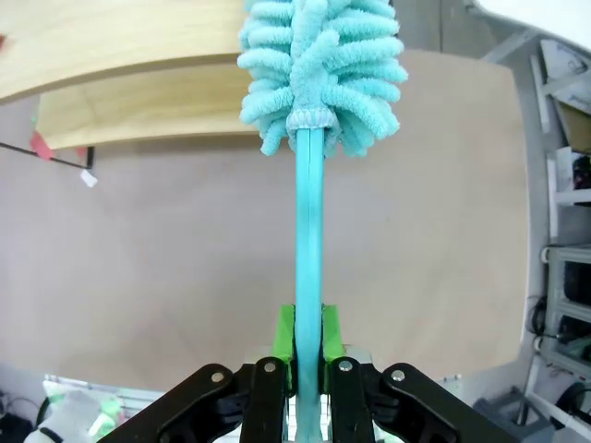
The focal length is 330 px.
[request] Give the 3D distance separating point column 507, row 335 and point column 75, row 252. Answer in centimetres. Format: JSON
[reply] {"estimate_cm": 82.8}
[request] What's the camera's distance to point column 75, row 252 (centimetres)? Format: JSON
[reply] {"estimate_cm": 49.9}
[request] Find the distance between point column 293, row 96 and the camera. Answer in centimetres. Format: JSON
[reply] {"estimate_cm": 11.4}
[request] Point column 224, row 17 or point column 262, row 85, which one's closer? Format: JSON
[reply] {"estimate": "point column 262, row 85"}
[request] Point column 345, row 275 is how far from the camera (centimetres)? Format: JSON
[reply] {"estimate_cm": 52.9}
